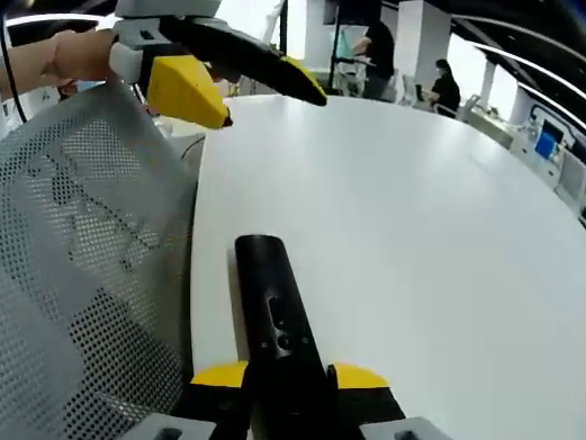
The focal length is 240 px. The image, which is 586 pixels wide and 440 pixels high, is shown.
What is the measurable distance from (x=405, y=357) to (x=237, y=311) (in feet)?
0.376

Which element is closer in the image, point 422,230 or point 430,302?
point 430,302

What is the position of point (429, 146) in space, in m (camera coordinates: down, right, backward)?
(-0.164, 0.288, -0.432)

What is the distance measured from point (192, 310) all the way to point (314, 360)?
0.291ft

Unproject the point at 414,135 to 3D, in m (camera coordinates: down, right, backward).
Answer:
(-0.203, 0.279, -0.478)

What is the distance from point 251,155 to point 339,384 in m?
0.297

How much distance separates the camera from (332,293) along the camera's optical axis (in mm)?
159

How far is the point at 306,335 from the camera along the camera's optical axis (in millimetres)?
113

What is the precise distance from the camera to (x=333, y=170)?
29.7 centimetres

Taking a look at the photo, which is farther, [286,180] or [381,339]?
[286,180]

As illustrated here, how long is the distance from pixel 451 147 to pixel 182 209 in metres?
0.575

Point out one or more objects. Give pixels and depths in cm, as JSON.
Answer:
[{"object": "remote control", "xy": [277, 338], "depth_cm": 11.1}, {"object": "table", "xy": [432, 253], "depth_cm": 19.5}]

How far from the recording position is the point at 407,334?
134mm

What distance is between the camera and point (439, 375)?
0.109 metres

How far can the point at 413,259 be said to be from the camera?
7.40 inches

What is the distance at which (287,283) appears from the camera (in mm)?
141

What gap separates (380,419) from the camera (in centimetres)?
5.3

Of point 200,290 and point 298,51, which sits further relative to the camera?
point 298,51
